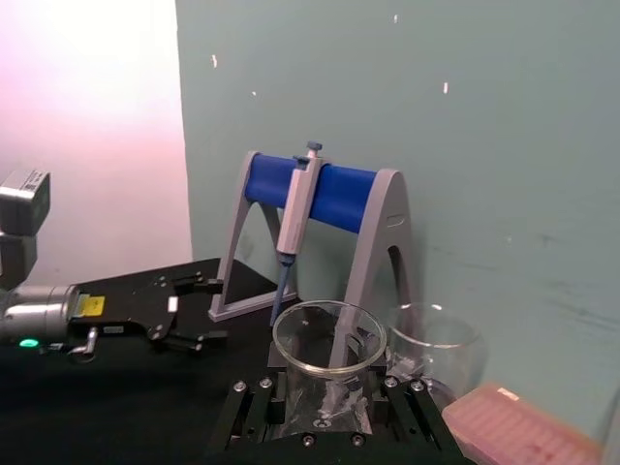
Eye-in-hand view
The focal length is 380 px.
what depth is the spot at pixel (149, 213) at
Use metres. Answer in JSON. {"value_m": 1.048}
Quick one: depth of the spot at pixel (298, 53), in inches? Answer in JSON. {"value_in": 23.8}
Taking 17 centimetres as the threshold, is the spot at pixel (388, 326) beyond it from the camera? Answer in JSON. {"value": true}
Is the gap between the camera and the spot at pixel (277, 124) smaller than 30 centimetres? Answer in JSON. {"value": false}
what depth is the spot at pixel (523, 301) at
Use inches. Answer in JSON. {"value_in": 15.1}
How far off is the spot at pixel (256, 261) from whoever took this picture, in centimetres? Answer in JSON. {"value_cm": 83.1}
